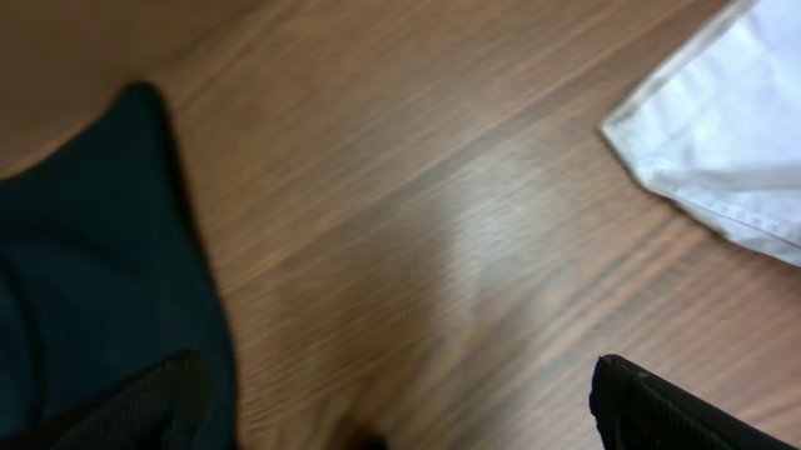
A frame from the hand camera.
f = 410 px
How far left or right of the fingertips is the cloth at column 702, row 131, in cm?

right: 17.9

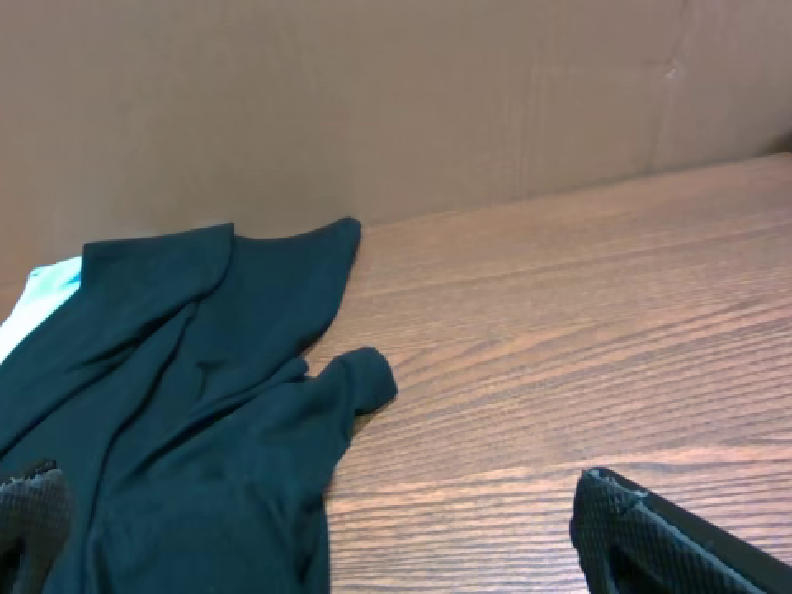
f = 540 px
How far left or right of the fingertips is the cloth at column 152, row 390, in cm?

left: 11.3

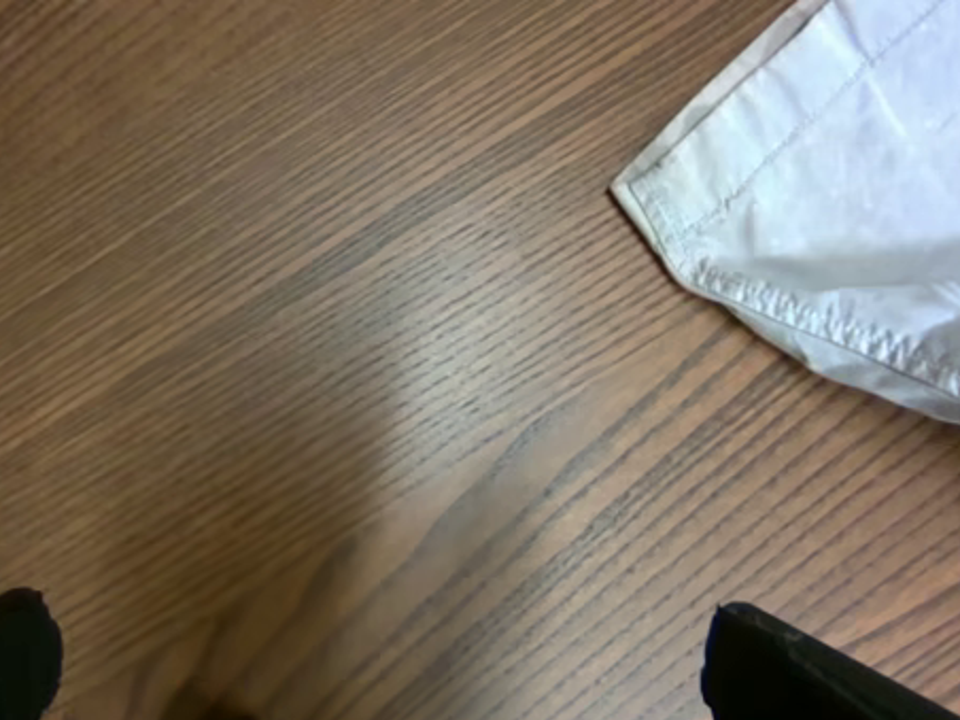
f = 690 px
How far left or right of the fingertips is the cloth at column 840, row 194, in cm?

right: 16.8

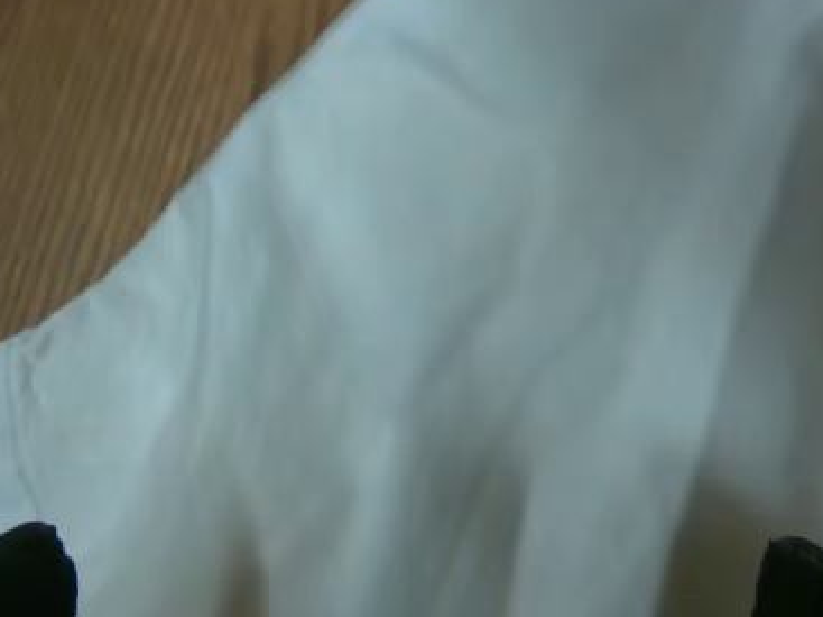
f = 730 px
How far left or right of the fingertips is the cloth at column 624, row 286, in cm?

right: 5.1

